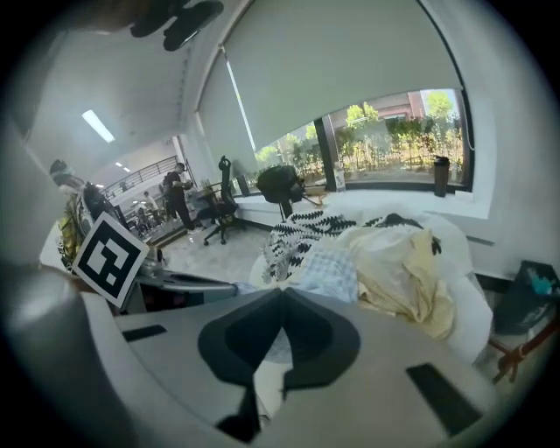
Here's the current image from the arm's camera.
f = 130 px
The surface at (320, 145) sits 86.3 cm from the camera.
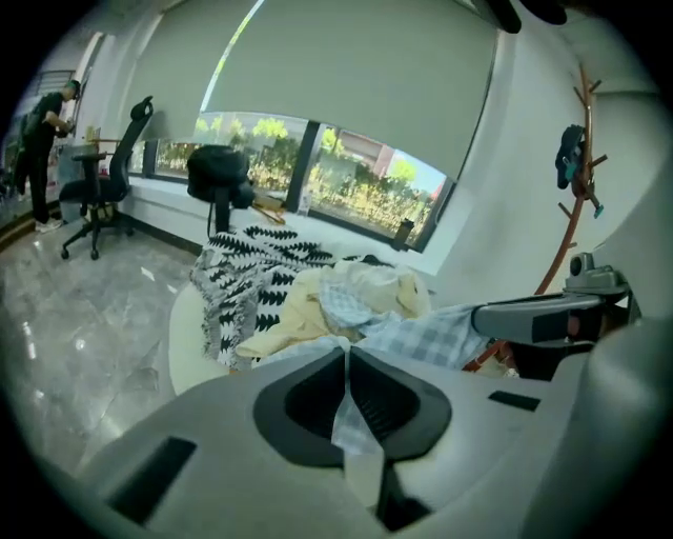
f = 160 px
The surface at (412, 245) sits 106.2 cm from the camera.
